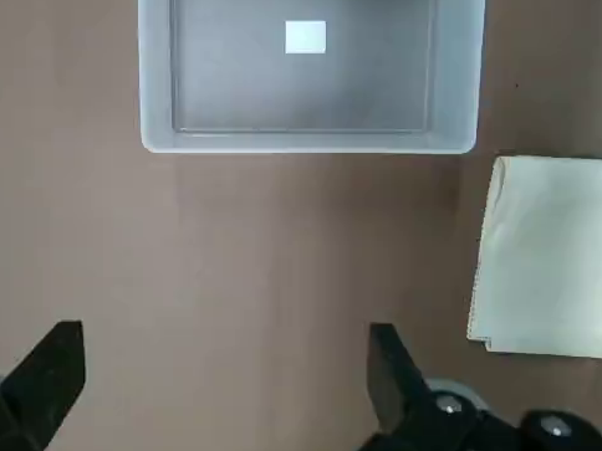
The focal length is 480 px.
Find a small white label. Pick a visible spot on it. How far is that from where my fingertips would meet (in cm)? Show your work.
Where the fingertips would meet: pixel (229, 331), depth ≈ 15.6 cm
Small white label: pixel (306, 36), depth ≈ 55.1 cm
Ahead = object depth − fingertip depth = 55.1 − 15.6 = 39.5 cm
Right of the fingertips ≈ 6.8 cm
Down from the fingertips ≈ -20.8 cm
Distance = √(ahead² + right² + down²) = √(39.5² + 6.8² + (-20.8)²) = 45.2 cm
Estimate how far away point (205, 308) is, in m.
0.596
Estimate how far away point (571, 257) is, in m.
0.565
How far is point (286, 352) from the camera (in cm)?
60.2
